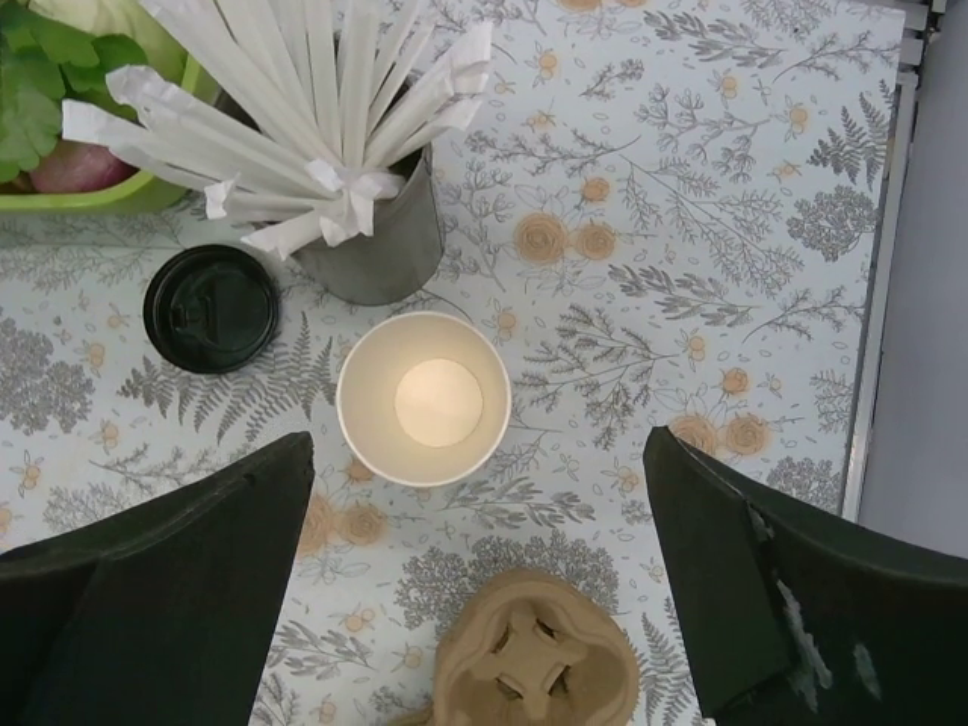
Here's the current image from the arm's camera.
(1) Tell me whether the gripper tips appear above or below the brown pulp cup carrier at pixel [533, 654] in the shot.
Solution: The gripper tips appear above the brown pulp cup carrier at pixel [533, 654] in the shot.
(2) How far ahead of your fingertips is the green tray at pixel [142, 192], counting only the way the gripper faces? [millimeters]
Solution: Looks like 237 millimeters.
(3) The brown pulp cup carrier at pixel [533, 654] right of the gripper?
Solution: yep
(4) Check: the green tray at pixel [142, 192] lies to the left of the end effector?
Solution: yep
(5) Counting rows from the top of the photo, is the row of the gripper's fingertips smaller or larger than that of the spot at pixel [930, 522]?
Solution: The row number is smaller for the gripper's fingertips.
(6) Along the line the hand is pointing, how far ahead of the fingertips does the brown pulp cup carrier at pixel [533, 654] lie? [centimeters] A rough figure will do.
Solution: Approx. 2 centimeters.
